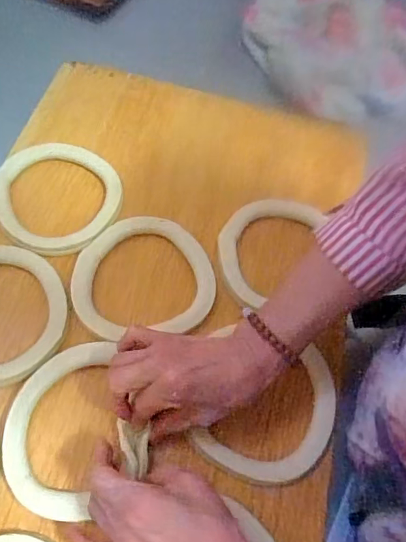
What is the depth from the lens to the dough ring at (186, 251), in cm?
48.3
